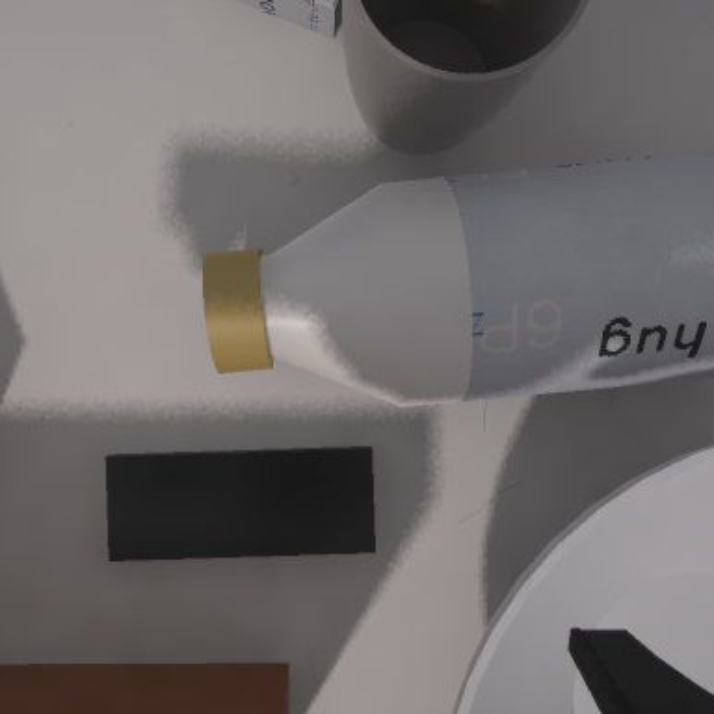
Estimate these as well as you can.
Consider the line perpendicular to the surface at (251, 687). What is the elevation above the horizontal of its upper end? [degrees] 0
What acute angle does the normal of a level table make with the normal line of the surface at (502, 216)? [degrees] 29
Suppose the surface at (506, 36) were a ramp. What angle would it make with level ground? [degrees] 83
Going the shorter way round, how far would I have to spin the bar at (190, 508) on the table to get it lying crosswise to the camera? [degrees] 2
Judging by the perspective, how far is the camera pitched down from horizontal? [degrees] 87
